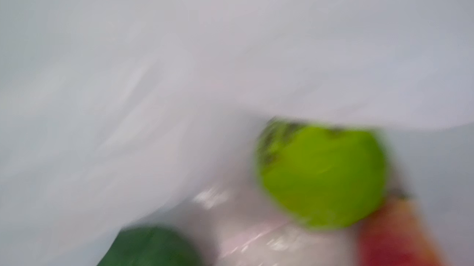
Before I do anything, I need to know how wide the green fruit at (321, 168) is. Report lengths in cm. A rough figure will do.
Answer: 7 cm.
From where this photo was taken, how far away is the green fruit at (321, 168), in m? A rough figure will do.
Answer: 0.12 m.
